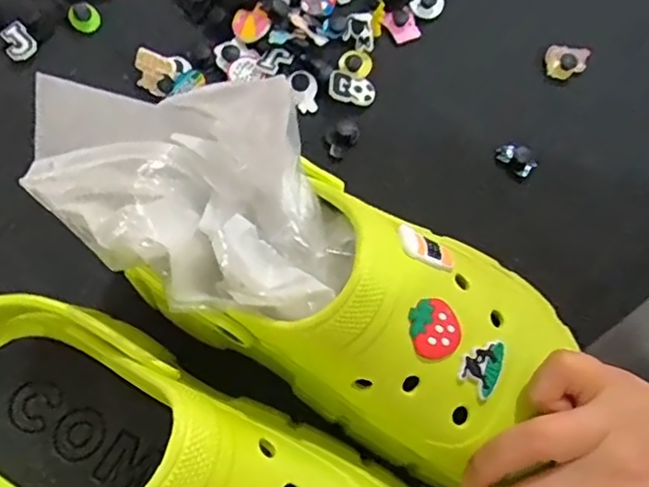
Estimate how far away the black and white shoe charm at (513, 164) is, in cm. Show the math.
Opposite edges: (497, 148), (530, 175)
Actual size ≈ 2.8 cm
Size in the image = √((530 − 497)² + (175 − 148)²) = 43 px
Focal length ≈ 570 px
Distance = focal length × actual size / size in the image = 570 × 2.8 / 43 = 37.1 cm
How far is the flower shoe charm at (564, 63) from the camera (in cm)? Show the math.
Opposite edges: (543, 56), (590, 55)
Actual size ≈ 3.2 cm
Size in the image = √((590 − 543)² + (56 − 55)²) = 47 px
Distance = focal length × actual size / size in the image = 570 × 3.2 / 47 = 38.8 cm
